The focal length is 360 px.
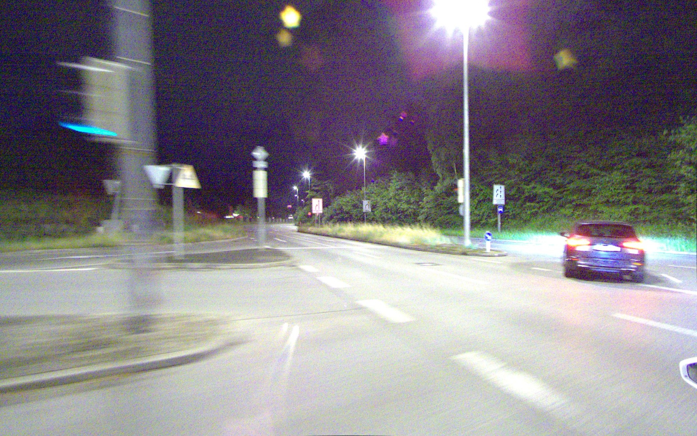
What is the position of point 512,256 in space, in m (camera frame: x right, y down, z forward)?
(6.56, 1.41, 14.54)

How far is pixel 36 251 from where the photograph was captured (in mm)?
13950

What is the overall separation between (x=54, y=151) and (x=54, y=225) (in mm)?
10204

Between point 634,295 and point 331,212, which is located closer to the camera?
point 634,295

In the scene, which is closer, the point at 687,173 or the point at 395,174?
the point at 687,173

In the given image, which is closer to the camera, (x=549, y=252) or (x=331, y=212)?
(x=549, y=252)

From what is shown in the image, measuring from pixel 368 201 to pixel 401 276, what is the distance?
1614 inches

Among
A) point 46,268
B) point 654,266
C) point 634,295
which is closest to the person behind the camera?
point 634,295

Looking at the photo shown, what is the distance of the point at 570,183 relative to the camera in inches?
1024

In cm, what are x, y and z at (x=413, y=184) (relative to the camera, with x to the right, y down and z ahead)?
(786, -431, 4489)

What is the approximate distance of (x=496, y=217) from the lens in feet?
99.8

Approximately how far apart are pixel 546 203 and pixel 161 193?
43.3 m

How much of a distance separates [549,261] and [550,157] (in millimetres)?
20140

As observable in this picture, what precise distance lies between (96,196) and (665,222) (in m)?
39.3

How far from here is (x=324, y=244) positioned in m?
20.1

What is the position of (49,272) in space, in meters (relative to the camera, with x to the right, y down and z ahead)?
(-7.89, 1.30, 9.36)

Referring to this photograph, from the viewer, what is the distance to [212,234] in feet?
75.0

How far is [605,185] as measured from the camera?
24344 millimetres

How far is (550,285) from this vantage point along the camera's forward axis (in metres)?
8.49

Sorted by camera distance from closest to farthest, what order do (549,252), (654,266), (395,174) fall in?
(654,266), (549,252), (395,174)

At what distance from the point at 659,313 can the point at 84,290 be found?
10.7 m

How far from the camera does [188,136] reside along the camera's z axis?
11926 mm

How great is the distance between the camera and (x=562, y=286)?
8.37 metres
